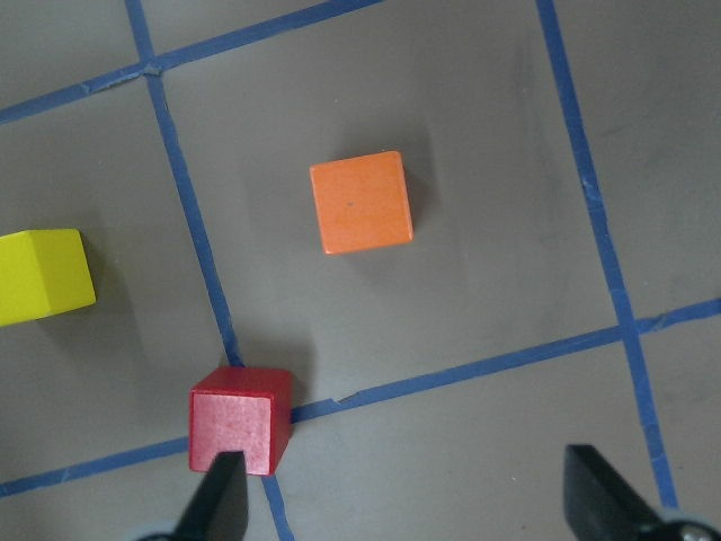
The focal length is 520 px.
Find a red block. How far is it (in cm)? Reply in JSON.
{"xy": [239, 405], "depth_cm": 29.2}
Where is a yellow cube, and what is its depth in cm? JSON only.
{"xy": [46, 281], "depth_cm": 29.7}
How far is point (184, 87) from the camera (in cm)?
32.7
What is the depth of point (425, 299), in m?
0.329
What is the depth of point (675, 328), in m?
0.321
